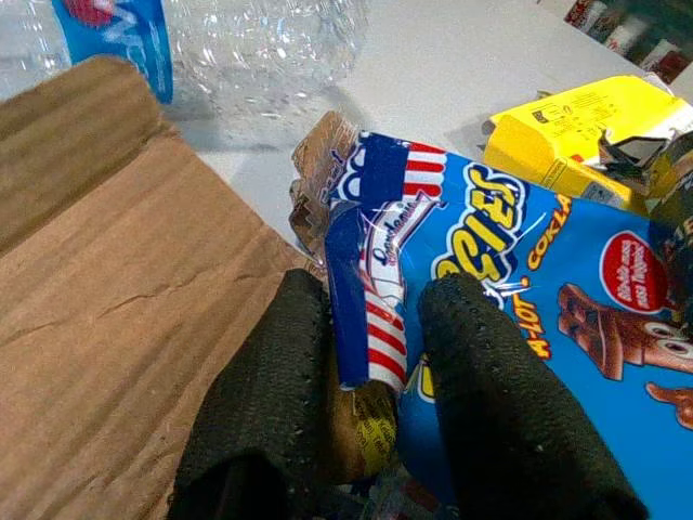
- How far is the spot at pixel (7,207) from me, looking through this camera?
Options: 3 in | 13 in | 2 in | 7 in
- 3 in
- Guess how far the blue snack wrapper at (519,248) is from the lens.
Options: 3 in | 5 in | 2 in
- 5 in
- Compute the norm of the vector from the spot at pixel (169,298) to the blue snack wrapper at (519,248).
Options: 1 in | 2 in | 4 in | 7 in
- 4 in
